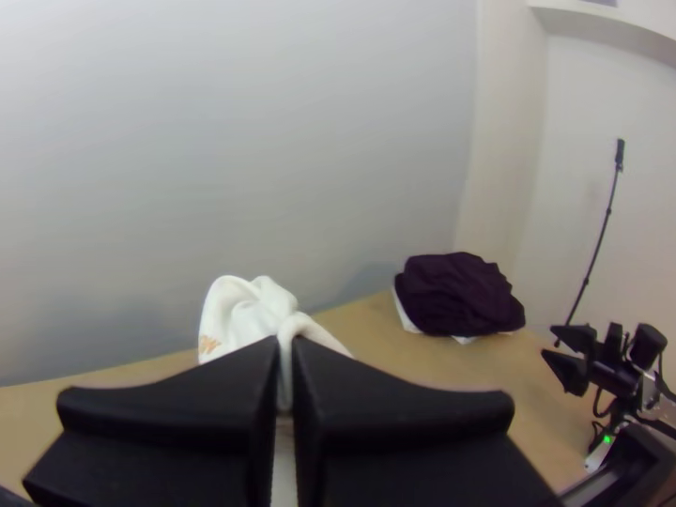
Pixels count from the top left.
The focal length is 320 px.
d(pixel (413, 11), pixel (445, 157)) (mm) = 484
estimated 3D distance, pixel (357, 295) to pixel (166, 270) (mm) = 573
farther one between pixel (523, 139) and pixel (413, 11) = pixel (523, 139)
